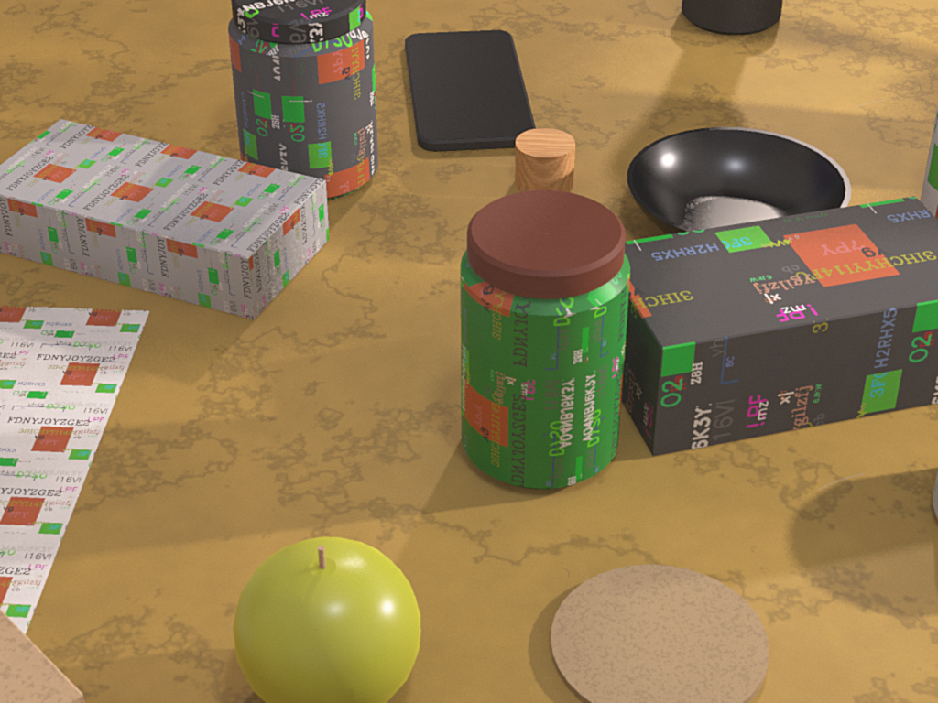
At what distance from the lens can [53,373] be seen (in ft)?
2.790

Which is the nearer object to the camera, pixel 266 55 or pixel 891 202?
pixel 891 202

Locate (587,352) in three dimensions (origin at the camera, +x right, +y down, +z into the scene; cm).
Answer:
(5.2, 0.1, 72.7)

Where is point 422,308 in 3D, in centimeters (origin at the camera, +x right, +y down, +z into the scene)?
(-2.5, -2.4, 89.7)

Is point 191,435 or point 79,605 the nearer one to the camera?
point 79,605

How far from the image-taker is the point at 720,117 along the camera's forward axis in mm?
1069

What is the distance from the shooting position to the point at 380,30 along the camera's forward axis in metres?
1.173

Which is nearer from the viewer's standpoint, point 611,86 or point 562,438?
point 562,438

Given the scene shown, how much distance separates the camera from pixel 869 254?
0.819 meters

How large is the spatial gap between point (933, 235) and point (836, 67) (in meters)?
0.324

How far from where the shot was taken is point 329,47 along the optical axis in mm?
925

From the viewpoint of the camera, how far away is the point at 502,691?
2.220 feet

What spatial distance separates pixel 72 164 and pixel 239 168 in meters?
0.096

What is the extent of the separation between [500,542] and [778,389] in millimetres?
157

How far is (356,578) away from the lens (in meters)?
0.635

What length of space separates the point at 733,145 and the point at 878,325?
0.239 meters

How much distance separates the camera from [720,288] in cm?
79.5

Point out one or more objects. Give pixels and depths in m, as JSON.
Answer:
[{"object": "cylinder", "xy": [544, 160], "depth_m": 0.973}]
